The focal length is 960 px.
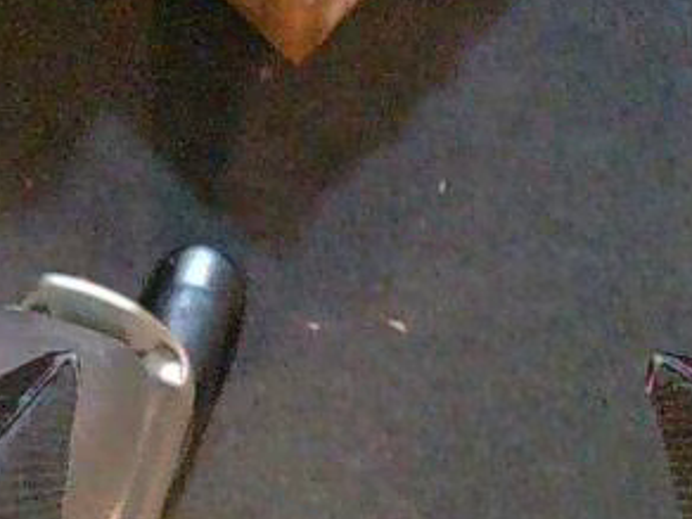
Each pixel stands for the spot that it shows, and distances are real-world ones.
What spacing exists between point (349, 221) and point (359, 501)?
0.19 metres

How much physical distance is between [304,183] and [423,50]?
118 millimetres

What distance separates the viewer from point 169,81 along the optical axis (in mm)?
624

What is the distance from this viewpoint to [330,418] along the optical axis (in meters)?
0.64

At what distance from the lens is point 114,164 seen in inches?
24.52

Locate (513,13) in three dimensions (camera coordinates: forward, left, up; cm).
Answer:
(64.0, -11.0, 16.4)

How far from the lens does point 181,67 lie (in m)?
0.62

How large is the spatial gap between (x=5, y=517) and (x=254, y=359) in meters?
0.55

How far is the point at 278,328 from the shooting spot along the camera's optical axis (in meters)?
0.63

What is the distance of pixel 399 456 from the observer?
25.24 inches

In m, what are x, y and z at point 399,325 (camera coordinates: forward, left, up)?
(0.638, -0.034, -0.044)

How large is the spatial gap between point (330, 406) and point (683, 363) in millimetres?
540

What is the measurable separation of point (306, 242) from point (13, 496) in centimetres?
54.5

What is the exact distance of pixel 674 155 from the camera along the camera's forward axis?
2.128 feet

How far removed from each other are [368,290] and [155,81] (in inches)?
7.79

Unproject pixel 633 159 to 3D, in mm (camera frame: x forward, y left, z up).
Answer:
(645, -190, 66)

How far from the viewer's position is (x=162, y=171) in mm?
625

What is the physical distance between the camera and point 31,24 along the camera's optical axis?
618 millimetres
